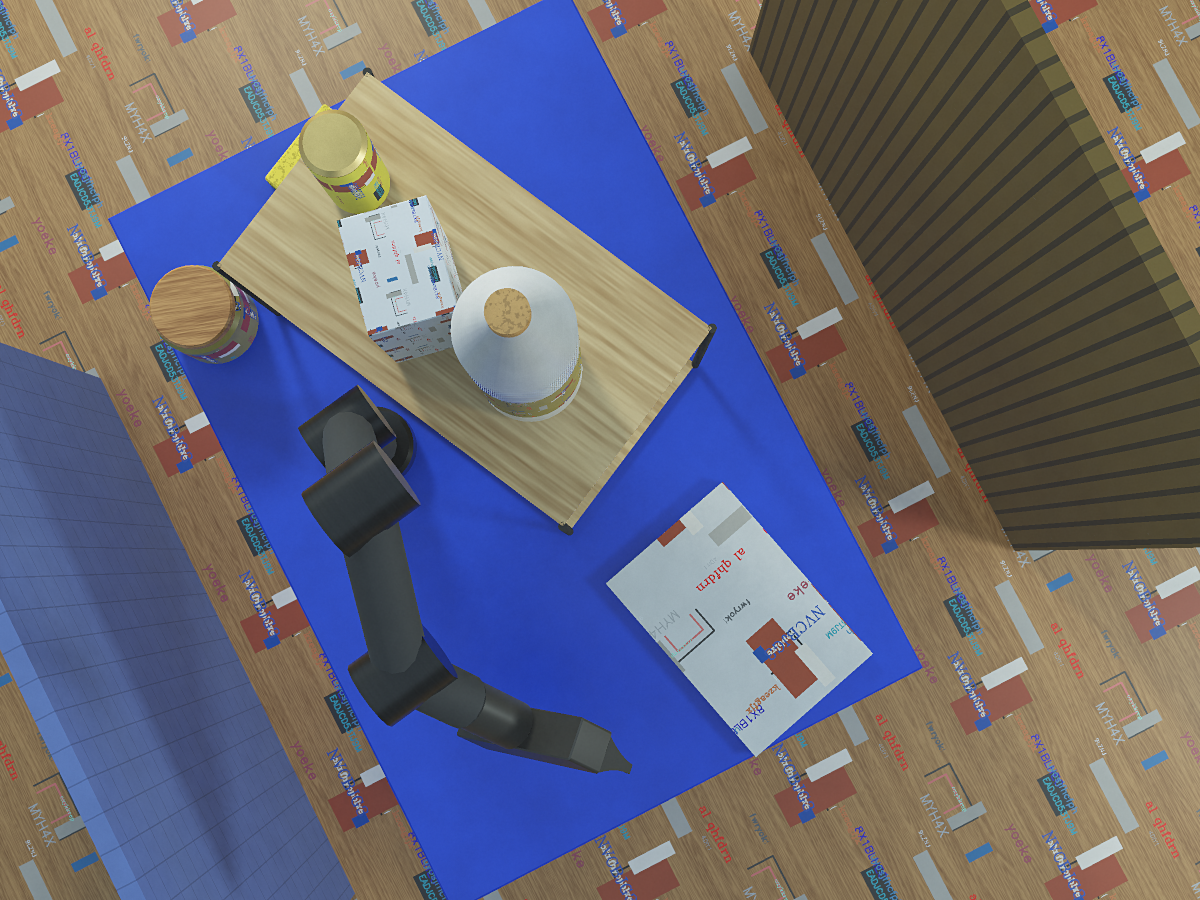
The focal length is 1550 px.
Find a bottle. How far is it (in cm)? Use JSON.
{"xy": [519, 342], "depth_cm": 102.3}
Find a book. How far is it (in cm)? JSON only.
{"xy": [739, 619], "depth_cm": 152.6}
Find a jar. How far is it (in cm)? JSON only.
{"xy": [203, 314], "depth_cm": 145.8}
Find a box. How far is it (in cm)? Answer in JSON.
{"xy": [403, 277], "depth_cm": 115.1}
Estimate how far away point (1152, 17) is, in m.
2.20
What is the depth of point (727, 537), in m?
1.53
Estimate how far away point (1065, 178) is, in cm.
135.5
